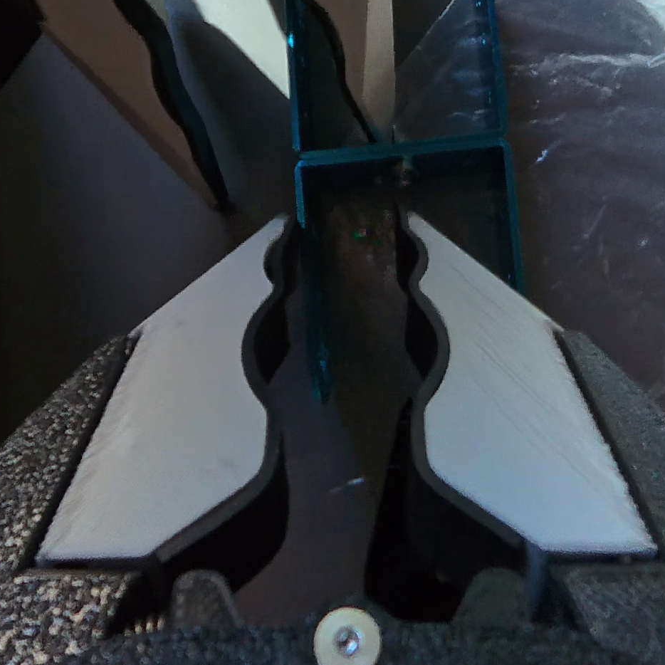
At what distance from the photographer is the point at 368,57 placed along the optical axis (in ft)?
0.449

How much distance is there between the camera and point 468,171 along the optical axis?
160 millimetres

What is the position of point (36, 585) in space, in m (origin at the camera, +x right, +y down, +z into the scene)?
(-0.031, 0.025, 0.064)

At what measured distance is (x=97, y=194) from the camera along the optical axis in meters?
0.185

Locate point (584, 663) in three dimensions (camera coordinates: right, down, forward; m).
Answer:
(0.022, 0.028, 0.052)

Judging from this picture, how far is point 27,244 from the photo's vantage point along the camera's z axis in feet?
0.618

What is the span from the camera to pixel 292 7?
0.156 metres

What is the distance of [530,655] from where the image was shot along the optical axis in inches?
2.09

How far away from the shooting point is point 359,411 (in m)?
0.171

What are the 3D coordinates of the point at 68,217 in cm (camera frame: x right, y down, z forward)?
(-8.4, -4.0, 18.6)

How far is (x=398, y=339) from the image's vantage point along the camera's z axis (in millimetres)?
169

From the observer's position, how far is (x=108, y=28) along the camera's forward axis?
13.2cm
